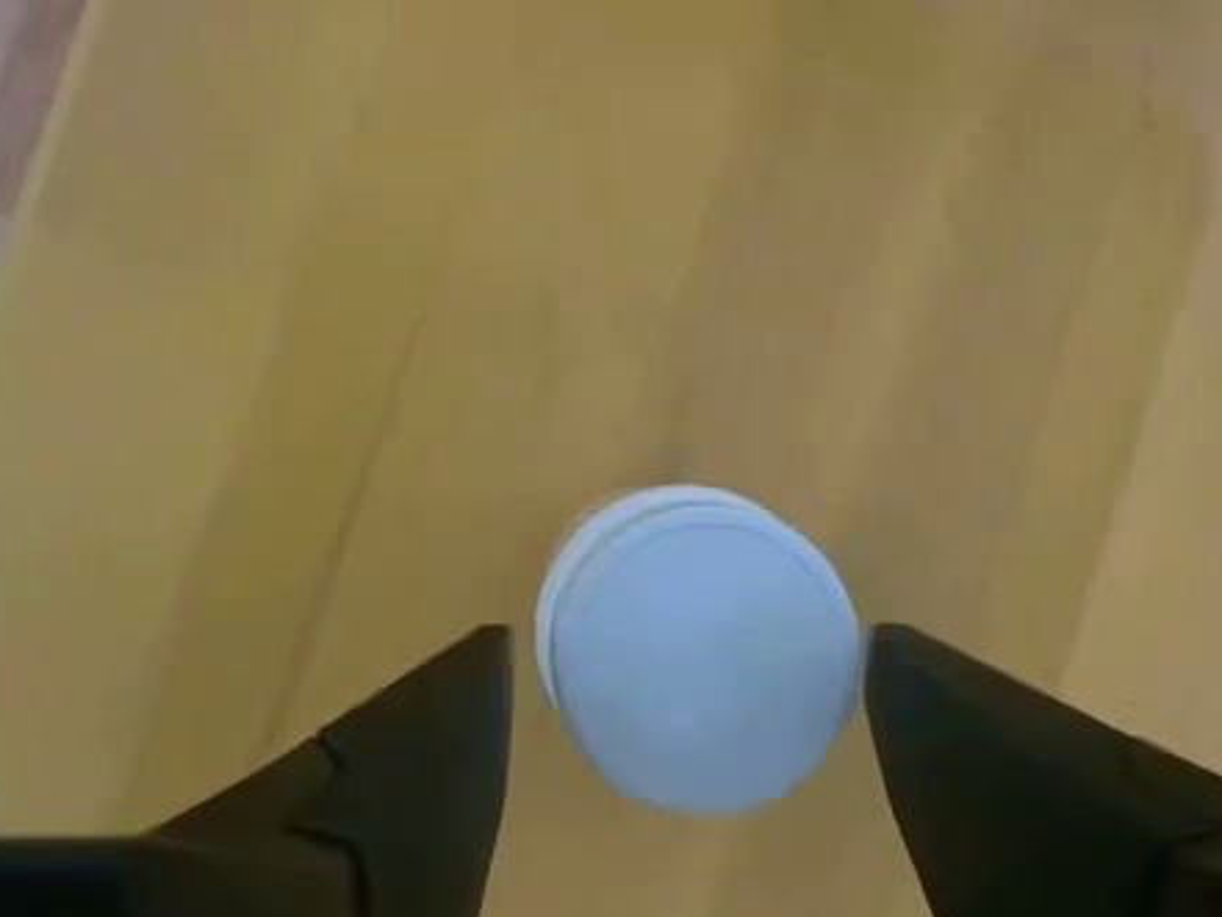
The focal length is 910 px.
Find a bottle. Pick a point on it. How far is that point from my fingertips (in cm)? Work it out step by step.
Where the fingertips would meet: at (697, 660), depth ≈ 10.9 cm
Bottle: at (702, 646), depth ≈ 10.1 cm
Ahead = object depth - fingertip depth = 10.1 - 10.9 = -0.8 cm
Right of the fingertips ≈ 0.0 cm
Down from the fingertips ≈ -0.3 cm
Total distance = √(ahead² + right² + down²) = √((-0.8)² + 0.0² + (-0.3)²) = 0.9 cm
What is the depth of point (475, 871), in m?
0.088
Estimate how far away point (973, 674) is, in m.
0.090
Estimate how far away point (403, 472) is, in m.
0.172
